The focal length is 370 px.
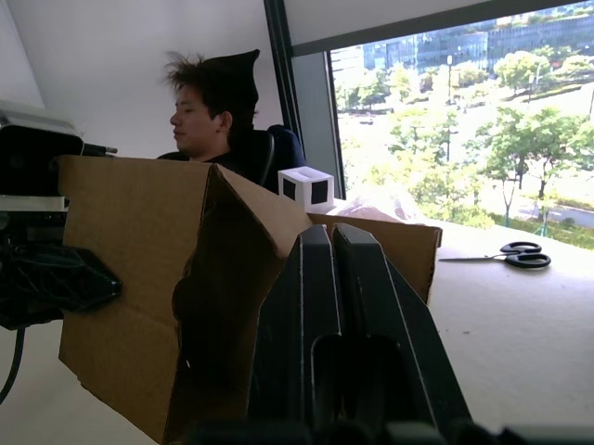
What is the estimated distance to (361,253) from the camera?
2.97 inches

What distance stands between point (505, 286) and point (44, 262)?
0.427m

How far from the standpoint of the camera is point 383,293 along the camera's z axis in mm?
67

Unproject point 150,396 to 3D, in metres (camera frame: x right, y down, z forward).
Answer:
(-0.050, 0.061, 0.124)

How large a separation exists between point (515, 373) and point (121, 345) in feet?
0.972

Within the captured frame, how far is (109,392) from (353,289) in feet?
0.391

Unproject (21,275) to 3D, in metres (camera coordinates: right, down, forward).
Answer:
(-0.125, 0.025, 0.163)

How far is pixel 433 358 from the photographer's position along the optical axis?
0.060m

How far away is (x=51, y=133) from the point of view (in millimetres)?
182

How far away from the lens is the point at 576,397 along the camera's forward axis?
10.14 inches

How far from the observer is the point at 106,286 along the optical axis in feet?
0.447

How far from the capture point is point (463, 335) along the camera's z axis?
0.342m

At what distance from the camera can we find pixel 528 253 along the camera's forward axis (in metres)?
0.438

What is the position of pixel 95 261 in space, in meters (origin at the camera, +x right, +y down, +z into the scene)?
(-0.082, 0.017, 0.146)

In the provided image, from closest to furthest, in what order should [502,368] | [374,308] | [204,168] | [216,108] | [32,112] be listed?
[374,308] → [204,168] → [32,112] → [502,368] → [216,108]

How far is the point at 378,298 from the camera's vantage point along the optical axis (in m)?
0.066

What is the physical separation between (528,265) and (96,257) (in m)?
0.447

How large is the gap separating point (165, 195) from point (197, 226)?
19mm

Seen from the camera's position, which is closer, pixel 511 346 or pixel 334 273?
pixel 334 273

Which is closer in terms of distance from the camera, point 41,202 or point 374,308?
point 374,308

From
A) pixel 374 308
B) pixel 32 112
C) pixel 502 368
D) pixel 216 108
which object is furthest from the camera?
pixel 216 108

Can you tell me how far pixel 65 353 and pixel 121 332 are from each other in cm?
4.3
